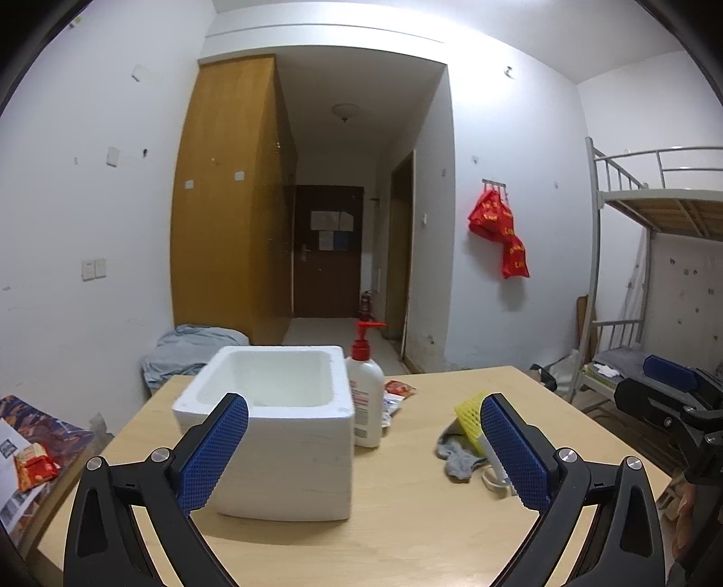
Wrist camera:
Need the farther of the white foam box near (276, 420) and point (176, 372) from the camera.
point (176, 372)
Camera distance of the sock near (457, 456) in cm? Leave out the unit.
35.7
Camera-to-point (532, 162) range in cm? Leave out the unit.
161.2
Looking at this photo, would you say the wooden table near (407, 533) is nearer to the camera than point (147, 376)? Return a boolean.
true
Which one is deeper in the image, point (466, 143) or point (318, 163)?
point (318, 163)
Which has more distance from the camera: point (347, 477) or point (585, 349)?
point (585, 349)
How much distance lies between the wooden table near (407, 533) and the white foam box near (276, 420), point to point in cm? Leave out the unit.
20.4
